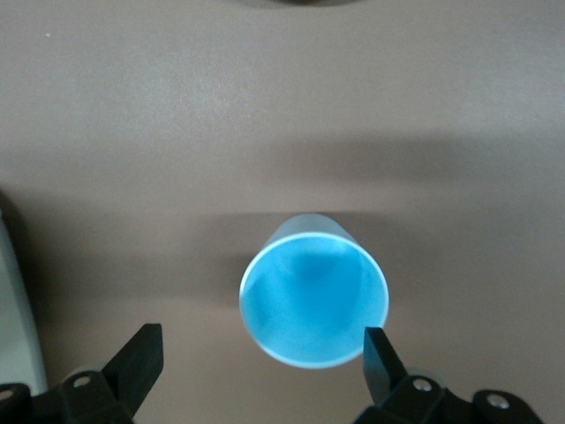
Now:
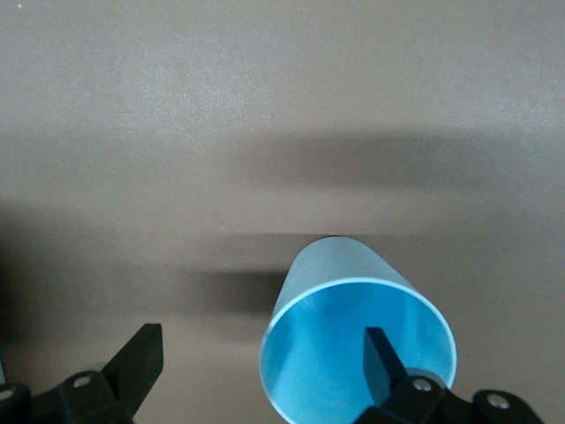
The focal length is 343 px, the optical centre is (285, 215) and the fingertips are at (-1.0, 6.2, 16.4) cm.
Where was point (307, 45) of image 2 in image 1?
[278, 57]
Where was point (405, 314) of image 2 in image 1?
[361, 277]
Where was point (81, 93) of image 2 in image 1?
[97, 102]
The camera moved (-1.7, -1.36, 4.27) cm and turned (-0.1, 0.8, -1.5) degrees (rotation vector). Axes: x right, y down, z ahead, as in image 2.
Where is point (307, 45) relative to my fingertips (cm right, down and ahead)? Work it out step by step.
In image 1: (278, 57)
Lens distortion: small
With the camera's turn undone = (278, 57) rotated by (0.1, -0.8, 1.5) degrees = (277, 56)
Parallax in x = 277 - 307 = -30 px
Pixels from centre = 277 - 285 = -8 px
Depth = (focal length * move right - pixels from centre * move ahead) / parallax = (343 * (-1.7) - (-8) * 4.27) / (-30) = (-583.1 - (-34.16)) / (-30) = -548.94 / (-30) = 18.3 cm
Right of the camera = (x - centre x) * depth / focal length = (307 - 285) * 18.3 / 343 = 1.2 cm
Down from the camera = (y - centre y) * depth / focal length = (45 - 215) * 18.3 / 343 = -9.1 cm
Offset = (right, down, depth) - fingertips = (1.2, -9.1, 18.3) - (-1.0, 6.2, 16.4) = (2.2, -15.3, 1.9) cm
Between the fingers? no
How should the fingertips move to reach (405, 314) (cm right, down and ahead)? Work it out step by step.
In image 1: (361, 277)
Lens distortion: small
With the camera's turn undone = (361, 277) rotated by (0.1, -0.8, 1.5) degrees = (354, 278)
Parallax in x = 354 - 405 = -51 px
Pixels from centre = 354 - 285 = 69 px
Depth = (focal length * move right - pixels from centre * move ahead) / parallax = (343 * (-1.7) - 69 * 4.27) / (-51) = (-583.1 - 294.63) / (-51) = -877.73 / (-51) = 17.2 cm
Right of the camera = (x - centre x) * depth / focal length = (405 - 285) * 17.2 / 343 = 6.0 cm
Down from the camera = (y - centre y) * depth / focal length = (314 - 215) * 17.2 / 343 = 5.0 cm
Offset = (right, down, depth) - fingertips = (6.0, 5.0, 17.2) - (-1.0, 6.2, 16.4) = (7.0, -1.2, 0.8) cm
Between the fingers? no
